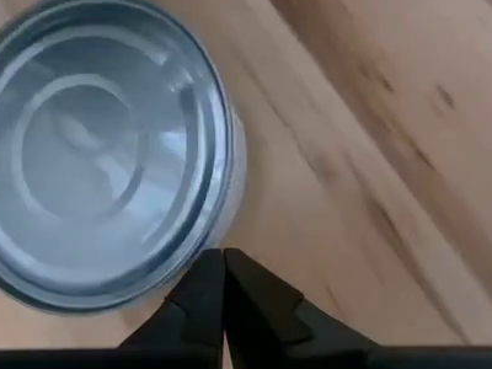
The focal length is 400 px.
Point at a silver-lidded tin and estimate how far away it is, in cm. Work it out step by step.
Location: (97, 162)
Endpoints: (20, 17), (154, 287)
Size in the image = sqrt((154 - 20)^2 + (287 - 17)^2) = 301 px
Real size ≈ 8.4 cm
Depth = focal length * real size / size in the image = 400 * 8.4 / 301 = 11.2 cm
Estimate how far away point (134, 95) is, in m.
0.111
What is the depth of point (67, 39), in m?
0.113
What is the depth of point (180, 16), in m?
0.135
